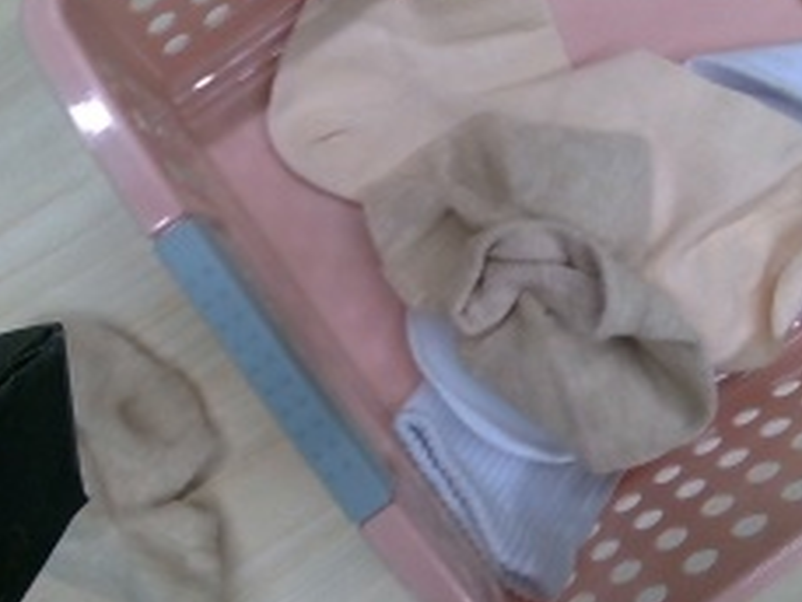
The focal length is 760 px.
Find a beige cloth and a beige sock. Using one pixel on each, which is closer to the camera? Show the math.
Beige cloth: at (506, 215), depth ≈ 21.3 cm
Beige sock: at (404, 50), depth ≈ 24.5 cm
Depths: 21.3 < 24.5
Closer to the camera: beige cloth
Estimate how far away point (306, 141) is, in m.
0.246
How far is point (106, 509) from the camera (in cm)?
25.4
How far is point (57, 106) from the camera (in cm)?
25.4
